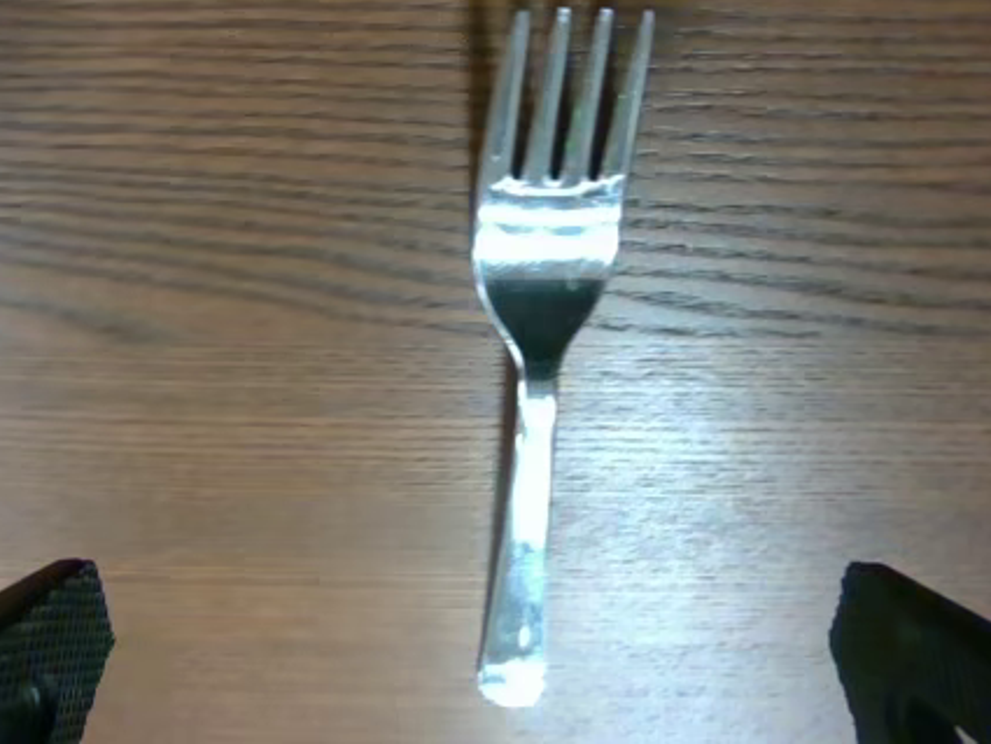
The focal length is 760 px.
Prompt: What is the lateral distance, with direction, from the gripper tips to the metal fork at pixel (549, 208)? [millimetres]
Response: 15 mm right or so.

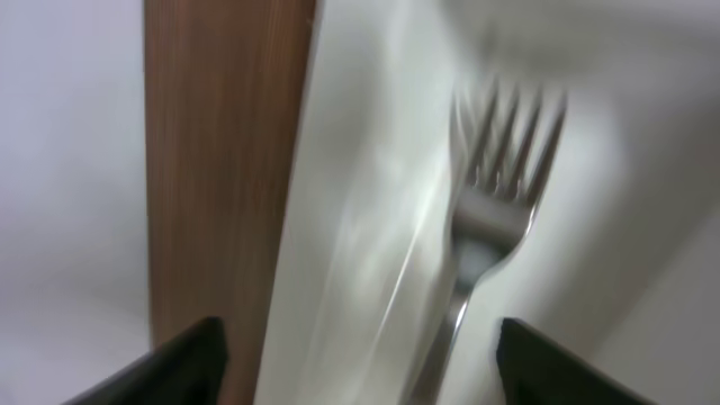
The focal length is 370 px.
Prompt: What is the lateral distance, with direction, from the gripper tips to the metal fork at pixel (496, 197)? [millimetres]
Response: 48 mm right or so.

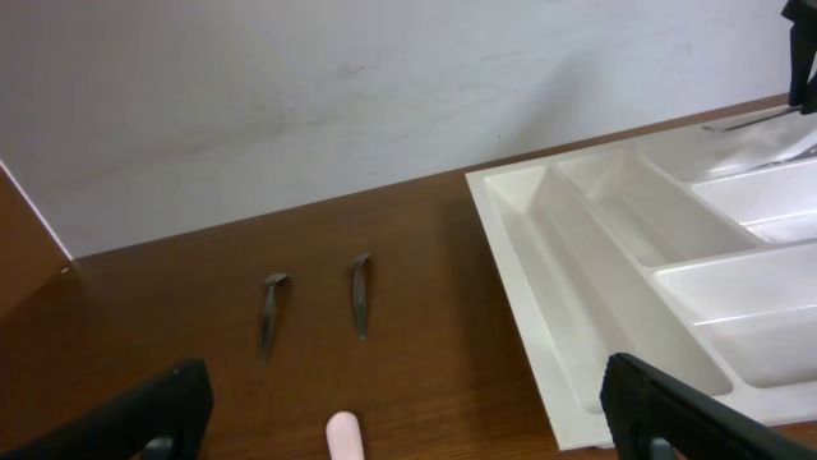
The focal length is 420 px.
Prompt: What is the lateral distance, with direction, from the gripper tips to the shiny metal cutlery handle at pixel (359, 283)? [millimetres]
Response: 52 mm left or so.

